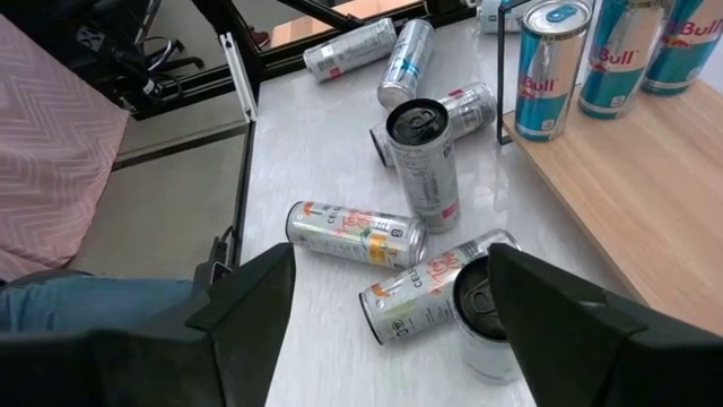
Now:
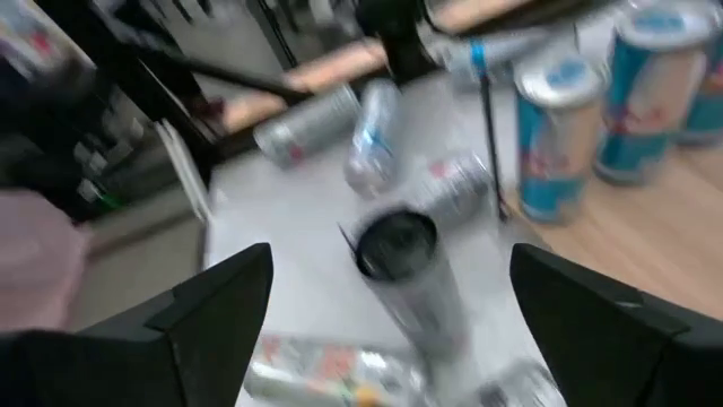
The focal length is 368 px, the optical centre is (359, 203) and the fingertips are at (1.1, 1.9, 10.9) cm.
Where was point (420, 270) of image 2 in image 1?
[431, 139]
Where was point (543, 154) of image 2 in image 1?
[537, 76]
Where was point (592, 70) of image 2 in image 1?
[581, 12]
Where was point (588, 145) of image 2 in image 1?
[572, 74]
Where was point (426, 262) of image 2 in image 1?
[436, 135]
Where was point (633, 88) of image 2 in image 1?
[612, 33]
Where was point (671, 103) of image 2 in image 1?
[640, 49]
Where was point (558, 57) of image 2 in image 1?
[559, 2]
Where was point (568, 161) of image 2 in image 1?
[555, 85]
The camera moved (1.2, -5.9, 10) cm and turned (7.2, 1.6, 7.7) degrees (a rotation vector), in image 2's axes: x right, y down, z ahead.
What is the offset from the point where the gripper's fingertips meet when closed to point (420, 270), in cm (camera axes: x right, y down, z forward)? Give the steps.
Match in image 1: (431, 139)
Lens distortion: small
Without the rotation = (431, 139) rotated by (-7.2, -1.6, -7.7) degrees = (413, 178)
Parallax in y = 178 - 270 = -92 px
Pixels from centre = 178 - 203 = -25 px
Depth = (focal length · move down - pixels from centre · move ahead) / parallax = (368 · (-5.9) - (-25) · 10) / (-92) = (-2171.2 - (-250)) / (-92) = -1921.2 / (-92) = 20.9 cm
Right of the camera = (x - centre x) · depth / focal length = (420 - 359) · 20.9 / 368 = 3.5 cm
Down from the camera = (y - centre y) · depth / focal length = (270 - 203) · 20.9 / 368 = 3.8 cm
Offset = (right, down, depth) - fingertips = (3.5, 3.8, 20.9) - (1.1, 1.9, 10.9) = (2.4, 1.9, 10.0) cm
Between the fingers? no
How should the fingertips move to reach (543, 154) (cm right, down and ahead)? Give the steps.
Match in image 1: (537, 76)
Lens distortion: small
Without the rotation = (537, 76) rotated by (-7.2, -1.6, -7.7) degrees = (504, 106)
Parallax in y = 106 - 154 = -48 px
Pixels from centre = 106 - 203 = -97 px
Depth = (focal length · move down - pixels from centre · move ahead) / parallax = (368 · (-5.9) - (-97) · 10) / (-48) = (-2171.2 - (-970)) / (-48) = -1201.2 / (-48) = 25.0 cm
Right of the camera ≈ 12.7 cm
Down from the camera ≈ -3.4 cm
Offset = (right, down, depth) - fingertips = (12.7, -3.4, 25.0) - (1.1, 1.9, 10.9) = (11.6, -5.3, 14.1) cm
Between the fingers? no
